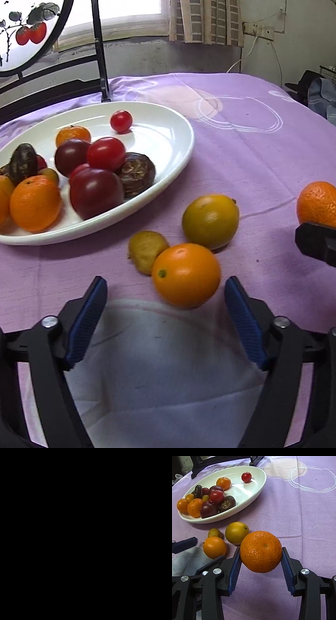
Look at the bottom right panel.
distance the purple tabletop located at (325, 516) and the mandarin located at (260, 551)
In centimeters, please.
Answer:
Somewhere around 15.6cm.
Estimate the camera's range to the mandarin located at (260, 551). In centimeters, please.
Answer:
About 10.0cm.
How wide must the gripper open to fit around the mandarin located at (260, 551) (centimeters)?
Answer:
4.2cm or so.
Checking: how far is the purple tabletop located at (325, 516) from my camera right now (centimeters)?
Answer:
19.1cm, roughly.
